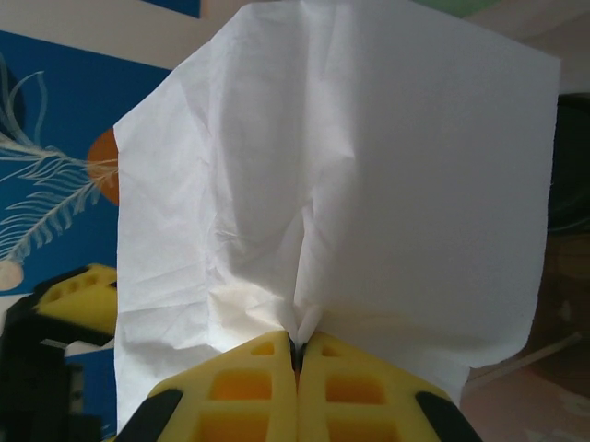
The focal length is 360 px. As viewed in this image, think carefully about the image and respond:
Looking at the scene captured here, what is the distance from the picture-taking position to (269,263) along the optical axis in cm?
9.3

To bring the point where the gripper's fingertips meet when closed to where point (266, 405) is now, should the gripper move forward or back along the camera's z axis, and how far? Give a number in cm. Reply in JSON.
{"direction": "back", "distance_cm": 3.4}

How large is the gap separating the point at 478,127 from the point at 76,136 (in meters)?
0.66

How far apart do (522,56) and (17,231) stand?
2.279 ft

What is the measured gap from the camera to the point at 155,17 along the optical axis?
2.156 ft

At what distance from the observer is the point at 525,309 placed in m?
0.11

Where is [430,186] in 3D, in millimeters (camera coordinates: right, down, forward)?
(39, -10, 101)

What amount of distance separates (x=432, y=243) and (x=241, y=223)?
0.176 ft

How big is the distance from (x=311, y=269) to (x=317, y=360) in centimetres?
2.2

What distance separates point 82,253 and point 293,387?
2.221 feet

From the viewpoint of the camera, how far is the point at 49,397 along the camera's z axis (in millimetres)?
219

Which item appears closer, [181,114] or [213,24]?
[181,114]

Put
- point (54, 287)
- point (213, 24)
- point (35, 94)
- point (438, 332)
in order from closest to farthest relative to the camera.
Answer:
point (438, 332), point (54, 287), point (35, 94), point (213, 24)

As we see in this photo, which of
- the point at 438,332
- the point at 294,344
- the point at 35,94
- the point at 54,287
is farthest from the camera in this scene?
the point at 35,94

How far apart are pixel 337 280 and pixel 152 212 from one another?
84 millimetres

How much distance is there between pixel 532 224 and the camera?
0.11m

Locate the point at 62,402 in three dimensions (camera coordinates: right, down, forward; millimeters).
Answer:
(-144, 114, 224)

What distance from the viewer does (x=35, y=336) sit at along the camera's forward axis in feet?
0.77

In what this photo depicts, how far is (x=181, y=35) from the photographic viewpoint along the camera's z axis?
0.69 metres

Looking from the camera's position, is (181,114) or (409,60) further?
(181,114)

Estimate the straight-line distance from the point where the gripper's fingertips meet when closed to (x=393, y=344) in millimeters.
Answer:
28

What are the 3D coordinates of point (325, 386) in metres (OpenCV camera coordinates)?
(0.006, 0.031, 0.068)

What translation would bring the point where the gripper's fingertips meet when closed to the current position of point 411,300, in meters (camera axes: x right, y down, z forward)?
(0.031, -0.012, 0.006)

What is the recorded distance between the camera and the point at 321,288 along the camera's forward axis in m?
0.09

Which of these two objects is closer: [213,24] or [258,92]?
[258,92]

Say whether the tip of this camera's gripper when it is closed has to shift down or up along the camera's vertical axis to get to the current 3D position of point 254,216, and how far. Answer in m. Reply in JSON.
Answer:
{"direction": "up", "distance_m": 0.035}

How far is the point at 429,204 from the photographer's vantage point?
10.1cm
